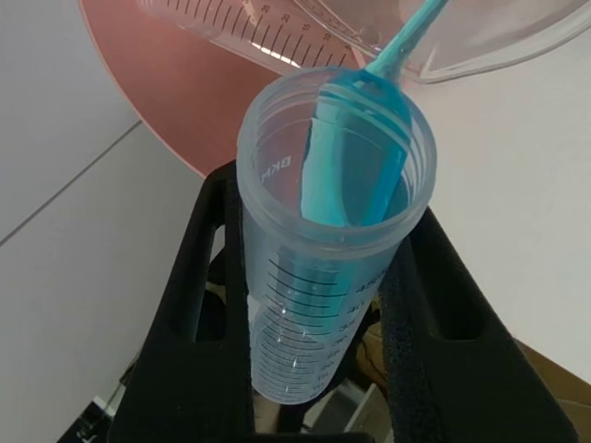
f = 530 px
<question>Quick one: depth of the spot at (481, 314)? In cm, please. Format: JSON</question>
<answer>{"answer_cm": 8.5}</answer>
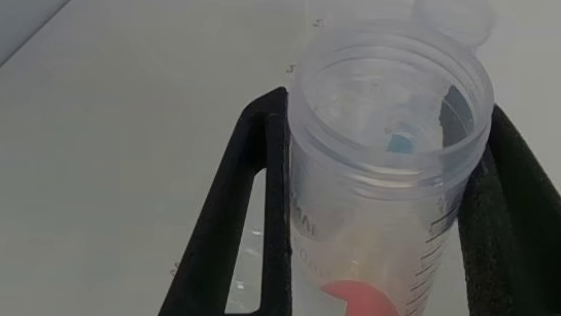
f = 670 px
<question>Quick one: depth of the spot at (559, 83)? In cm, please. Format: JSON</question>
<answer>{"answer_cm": 39.7}</answer>
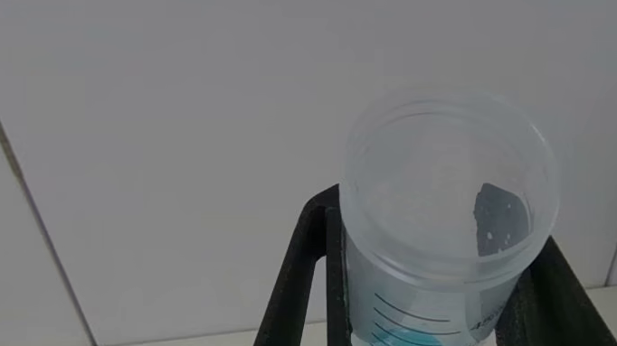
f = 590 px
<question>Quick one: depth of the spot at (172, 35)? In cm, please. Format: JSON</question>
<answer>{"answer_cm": 32.6}</answer>
